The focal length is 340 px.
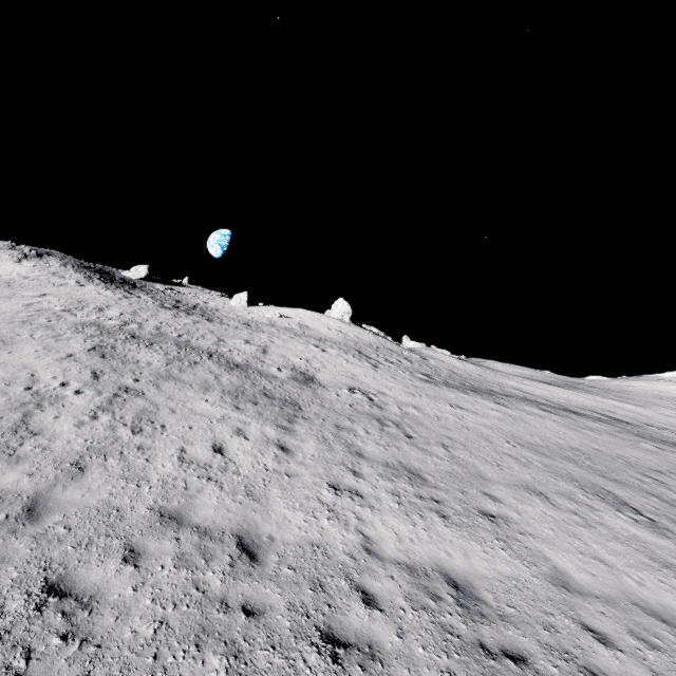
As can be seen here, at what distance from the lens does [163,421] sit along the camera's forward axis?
11.0m

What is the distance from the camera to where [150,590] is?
5.20 m

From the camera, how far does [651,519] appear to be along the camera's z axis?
10.5 metres

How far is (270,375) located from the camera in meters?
18.4

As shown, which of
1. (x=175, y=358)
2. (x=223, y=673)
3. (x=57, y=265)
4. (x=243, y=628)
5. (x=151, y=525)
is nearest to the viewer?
(x=223, y=673)

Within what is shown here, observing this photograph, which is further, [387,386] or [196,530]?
[387,386]

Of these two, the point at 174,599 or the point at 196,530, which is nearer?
the point at 174,599

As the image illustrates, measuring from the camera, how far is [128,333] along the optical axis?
2122 centimetres

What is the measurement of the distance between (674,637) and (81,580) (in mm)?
10292

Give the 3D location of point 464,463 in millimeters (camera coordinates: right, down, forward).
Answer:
(4496, 4458, 12039)

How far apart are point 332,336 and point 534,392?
2002 cm

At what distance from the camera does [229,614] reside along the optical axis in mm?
5059

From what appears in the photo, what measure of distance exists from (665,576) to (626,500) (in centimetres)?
420

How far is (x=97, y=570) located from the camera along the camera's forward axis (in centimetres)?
537

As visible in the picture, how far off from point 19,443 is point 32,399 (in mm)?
3048

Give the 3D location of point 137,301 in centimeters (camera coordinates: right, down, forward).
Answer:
(-1995, -363, 3369)

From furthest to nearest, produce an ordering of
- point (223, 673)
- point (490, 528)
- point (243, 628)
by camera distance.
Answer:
1. point (490, 528)
2. point (243, 628)
3. point (223, 673)

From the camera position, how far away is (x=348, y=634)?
5098 mm

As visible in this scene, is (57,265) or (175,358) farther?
(57,265)

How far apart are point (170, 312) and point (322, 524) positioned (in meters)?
29.3

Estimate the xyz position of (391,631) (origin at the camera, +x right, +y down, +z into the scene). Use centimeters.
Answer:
(83, 459, 529)

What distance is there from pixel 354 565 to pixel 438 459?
626 cm

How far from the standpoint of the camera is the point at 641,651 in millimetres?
5770
